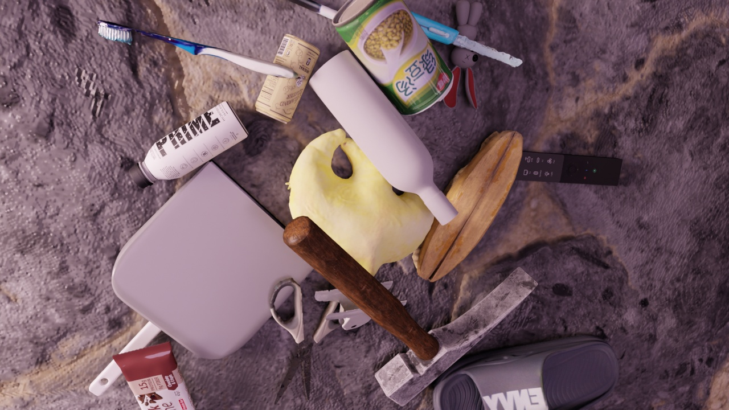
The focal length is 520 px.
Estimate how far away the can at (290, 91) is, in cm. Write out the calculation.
Edge pixels: (303, 40), (269, 117)
Physical size parallel to the image plane ≈ 8.3 cm
Apparent size = √((303 − 269)² + (117 − 40)²) = 84 px
Distance from the camera = focal length × physical size / apparent size = 520 × 8.3 / 84 = 51.4 cm
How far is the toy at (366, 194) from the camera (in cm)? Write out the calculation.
Edge pixels: (300, 154), (412, 253)
Physical size parallel to the image plane ≈ 15.9 cm
Apparent size = √((412 − 300)² + (253 − 154)²) = 149 px
Distance from the camera = focal length × physical size / apparent size = 520 × 15.9 / 149 = 55.5 cm
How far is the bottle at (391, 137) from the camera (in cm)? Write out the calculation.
Edge pixels: (325, 63), (452, 220)
Physical size parallel to the image plane ≈ 20.3 cm
Apparent size = √((452 − 325)² + (220 − 63)²) = 202 px
Distance from the camera = focal length × physical size / apparent size = 520 × 20.3 / 202 = 52.3 cm
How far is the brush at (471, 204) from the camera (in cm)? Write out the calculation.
Edge pixels: (514, 131), (425, 279)
Physical size parallel to the image plane ≈ 19.7 cm
Apparent size = √((514 − 425)² + (279 − 131)²) = 173 px
Distance from the camera = focal length × physical size / apparent size = 520 × 19.7 / 173 = 59.2 cm
